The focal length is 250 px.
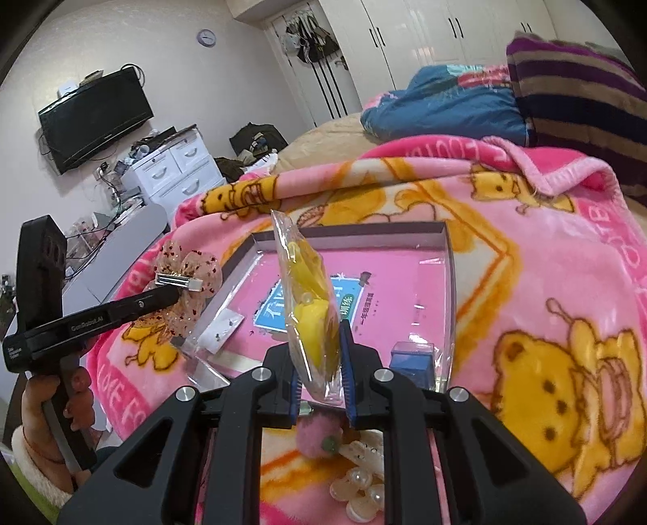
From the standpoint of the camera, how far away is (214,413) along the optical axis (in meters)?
0.063

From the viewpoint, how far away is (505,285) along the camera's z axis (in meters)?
0.217

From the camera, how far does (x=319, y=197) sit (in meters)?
0.507

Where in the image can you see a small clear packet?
(220, 330)

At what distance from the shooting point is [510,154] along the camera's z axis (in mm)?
324

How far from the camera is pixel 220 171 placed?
1.571m

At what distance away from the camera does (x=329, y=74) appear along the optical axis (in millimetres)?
2440

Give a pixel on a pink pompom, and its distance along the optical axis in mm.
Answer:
[319, 437], 147 mm

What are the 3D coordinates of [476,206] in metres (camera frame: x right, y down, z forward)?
(0.238, -0.091, 0.320)

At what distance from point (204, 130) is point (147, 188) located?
3.213 ft

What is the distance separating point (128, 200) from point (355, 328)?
1424mm

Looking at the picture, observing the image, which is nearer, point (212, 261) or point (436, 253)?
point (212, 261)

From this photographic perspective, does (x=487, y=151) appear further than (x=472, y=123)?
No

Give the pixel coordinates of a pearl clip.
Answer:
(359,480)

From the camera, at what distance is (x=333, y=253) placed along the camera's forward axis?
35.4 centimetres

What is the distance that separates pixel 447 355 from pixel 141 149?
5.558 ft

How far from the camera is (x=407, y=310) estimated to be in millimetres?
242

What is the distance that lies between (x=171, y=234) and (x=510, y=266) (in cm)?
62.5

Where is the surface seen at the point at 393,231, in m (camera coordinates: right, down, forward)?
(0.092, -0.046, 0.312)

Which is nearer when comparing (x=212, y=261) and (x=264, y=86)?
(x=212, y=261)

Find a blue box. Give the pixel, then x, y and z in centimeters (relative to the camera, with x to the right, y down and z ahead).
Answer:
(412,357), at (6.4, 6.4, 15.9)

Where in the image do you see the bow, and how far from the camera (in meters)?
(189, 282), 0.200 meters
